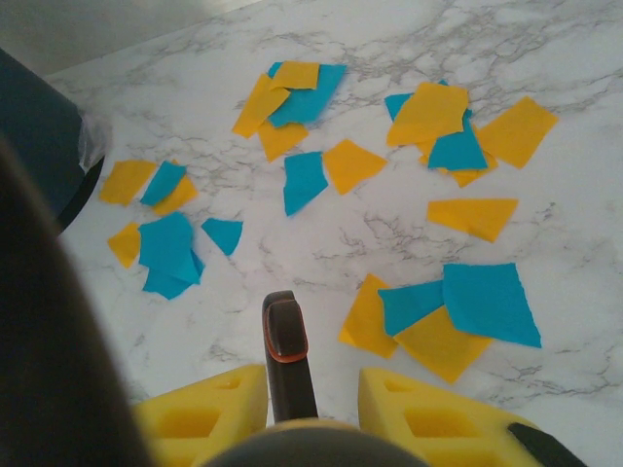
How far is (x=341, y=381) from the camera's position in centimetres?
29.5

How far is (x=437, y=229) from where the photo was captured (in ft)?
1.030

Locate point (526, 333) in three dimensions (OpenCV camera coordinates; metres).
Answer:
(0.151, 0.068, 0.266)

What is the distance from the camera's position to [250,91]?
0.443 metres

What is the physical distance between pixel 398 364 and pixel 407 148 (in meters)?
0.189

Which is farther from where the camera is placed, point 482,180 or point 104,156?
point 104,156

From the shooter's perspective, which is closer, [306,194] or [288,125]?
[306,194]

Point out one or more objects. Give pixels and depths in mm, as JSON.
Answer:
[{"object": "scraps", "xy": [302, 180], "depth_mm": 375}, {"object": "dark round bin", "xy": [34, 136], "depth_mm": 410}]

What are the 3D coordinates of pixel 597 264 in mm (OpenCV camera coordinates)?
(202, 19, 268)

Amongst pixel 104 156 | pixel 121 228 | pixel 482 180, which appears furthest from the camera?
pixel 104 156

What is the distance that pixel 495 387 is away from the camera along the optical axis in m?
0.261

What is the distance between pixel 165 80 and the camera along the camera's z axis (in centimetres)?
50.4

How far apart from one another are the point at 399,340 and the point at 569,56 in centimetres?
28.6

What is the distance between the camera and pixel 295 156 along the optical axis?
15.28 inches

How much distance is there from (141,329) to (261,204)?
0.555 ft

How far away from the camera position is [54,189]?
1.432ft

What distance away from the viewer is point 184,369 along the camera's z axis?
0.343 metres

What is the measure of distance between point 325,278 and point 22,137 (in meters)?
0.352
